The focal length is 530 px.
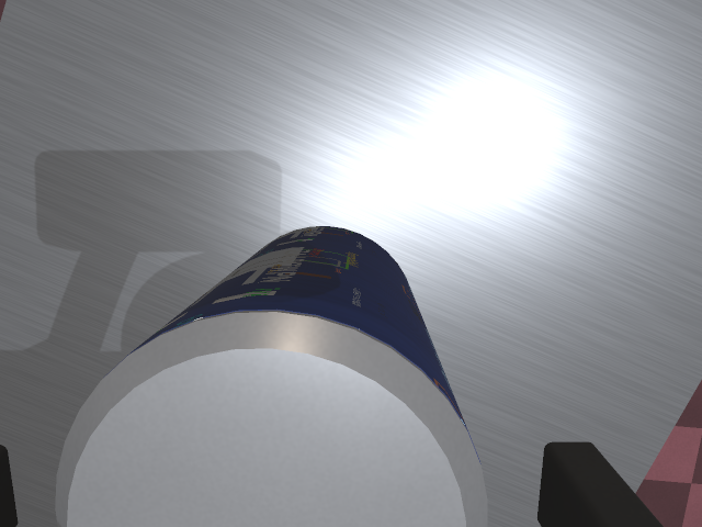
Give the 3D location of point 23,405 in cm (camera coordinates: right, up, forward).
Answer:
(-12.7, -5.5, 20.6)

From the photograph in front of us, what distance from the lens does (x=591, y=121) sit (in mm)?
183

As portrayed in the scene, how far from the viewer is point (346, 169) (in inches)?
7.39

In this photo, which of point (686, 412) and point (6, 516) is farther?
point (686, 412)

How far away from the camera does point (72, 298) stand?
198mm

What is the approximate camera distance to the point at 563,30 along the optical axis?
17.8 centimetres

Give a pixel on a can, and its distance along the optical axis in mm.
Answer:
[280,406], 73 mm

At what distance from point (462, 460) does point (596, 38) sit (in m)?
0.160

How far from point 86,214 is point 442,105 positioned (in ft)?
0.436

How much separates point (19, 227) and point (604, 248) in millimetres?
212

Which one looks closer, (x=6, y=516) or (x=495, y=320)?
(x=6, y=516)

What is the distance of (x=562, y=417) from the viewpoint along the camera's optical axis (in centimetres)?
20.2

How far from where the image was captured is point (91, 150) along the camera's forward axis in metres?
0.188

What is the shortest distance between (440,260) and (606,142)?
7.0cm

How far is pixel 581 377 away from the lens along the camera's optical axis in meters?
0.199

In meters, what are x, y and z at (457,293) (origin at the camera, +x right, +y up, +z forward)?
(0.039, -0.011, 0.195)

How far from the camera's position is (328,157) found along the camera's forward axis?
18.7 centimetres
